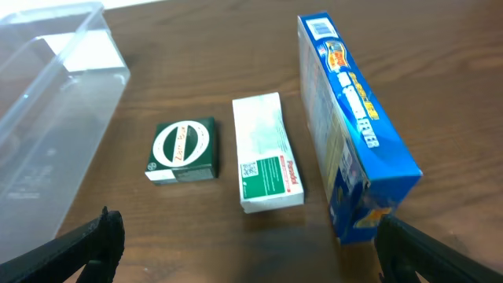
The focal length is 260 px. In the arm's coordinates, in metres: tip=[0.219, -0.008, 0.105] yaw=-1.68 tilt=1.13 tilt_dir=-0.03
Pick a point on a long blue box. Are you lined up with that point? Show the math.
Long blue box: at (371, 172)
Where the gripper would land if lowered straight down: below the picture
Offset right in the picture ≈ 0.056 m
Offset up in the picture ≈ 0.031 m
Picture right, in the arm's axes = (cos(yaw), sin(yaw)) = (cos(-1.68), sin(-1.68)) = (-0.109, -0.994)
Picture up, in the arm's axes = (-sin(yaw), cos(yaw)) = (0.994, -0.109)
Move = offset right × picture right + offset up × picture up = 0.056 × (-0.109, -0.994) + 0.031 × (0.994, -0.109) = (0.025, -0.059) m
New position = tip + move = (0.219, -0.008) + (0.025, -0.059) = (0.244, -0.067) m
Distance to move = √(0.025² + (-0.059)²) = 0.064 m
Lined up (within 0.02 m)? 0.064 ≥ 0.02, so no
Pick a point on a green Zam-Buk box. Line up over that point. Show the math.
Green Zam-Buk box: at (182, 160)
Where the gripper would land if lowered straight down: below the picture
Offset right in the picture ≈ -0.076 m
Offset up in the picture ≈ 0.101 m
Picture right, in the arm's axes = (cos(yaw), sin(yaw)) = (cos(-1.68), sin(-1.68)) = (-0.109, -0.994)
Picture up, in the arm's axes = (-sin(yaw), cos(yaw)) = (0.994, -0.109)
Move = offset right × picture right + offset up × picture up = -0.076 × (-0.109, -0.994) + 0.101 × (0.994, -0.109) = (0.109, 0.065) m
New position = tip + move = (0.219, -0.008) + (0.109, 0.065) = (0.328, 0.057) m
Distance to move = √(0.109² + 0.065²) = 0.127 m
Lined up before moving (within 0.02 m)? 0.127 ≥ 0.02, so no
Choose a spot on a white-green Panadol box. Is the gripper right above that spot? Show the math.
White-green Panadol box: at (271, 189)
Where the gripper would land if lowered straight down: below the picture
Offset right in the picture ≈ 0.004 m
Offset up in the picture ≈ 0.067 m
Picture right, in the arm's axes = (cos(yaw), sin(yaw)) = (cos(-1.68), sin(-1.68)) = (-0.109, -0.994)
Picture up, in the arm's axes = (-sin(yaw), cos(yaw)) = (0.994, -0.109)
Move = offset right × picture right + offset up × picture up = 0.004 × (-0.109, -0.994) + 0.067 × (0.994, -0.109) = (0.066, -0.011) m
New position = tip + move = (0.219, -0.008) + (0.066, -0.011) = (0.285, -0.019) m
Distance to move = √(0.066² + (-0.011)²) = 0.067 m
Lined up (within 0.02 m)? 0.067 ≥ 0.02, so no
